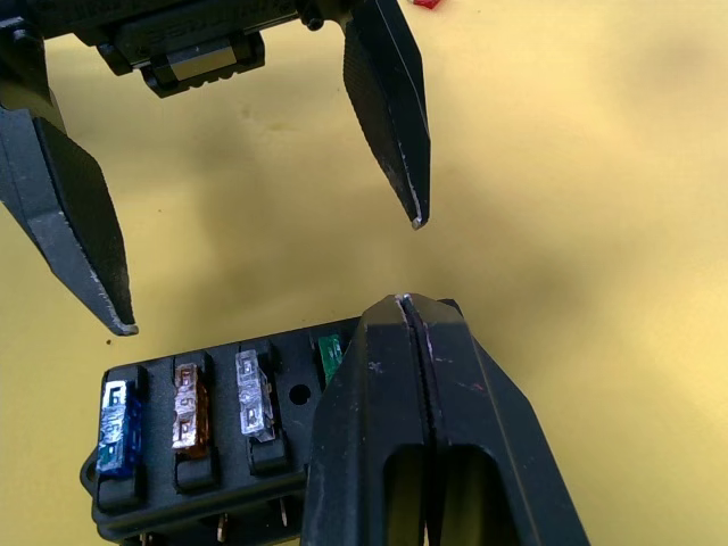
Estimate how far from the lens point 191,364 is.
102 mm
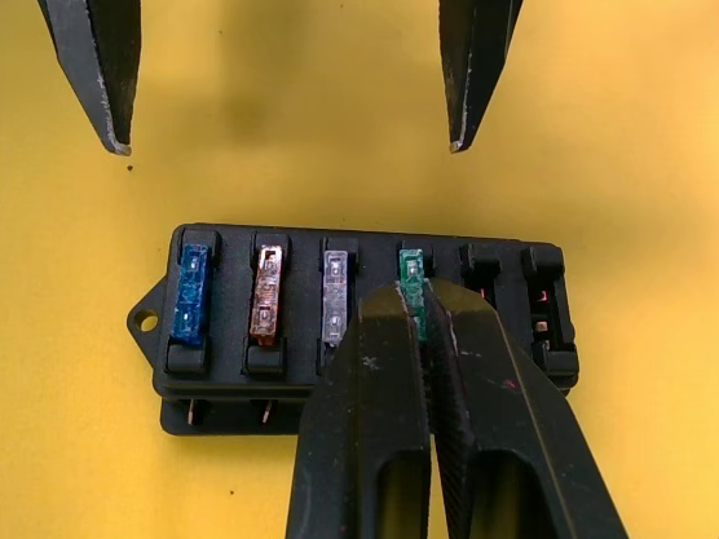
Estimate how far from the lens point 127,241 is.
133 mm
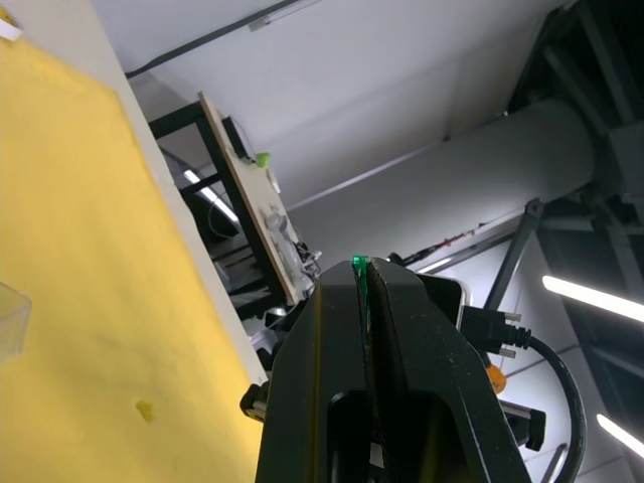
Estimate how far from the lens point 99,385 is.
260 mm
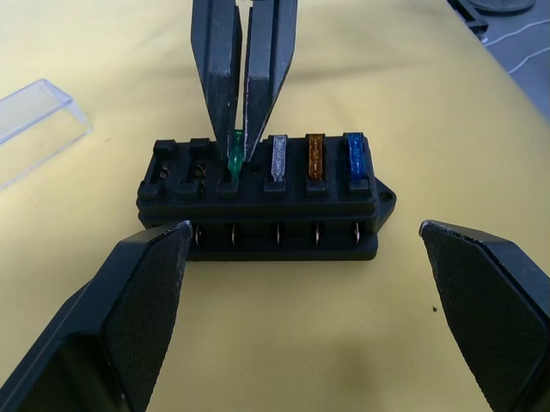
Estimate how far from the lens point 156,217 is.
127 mm
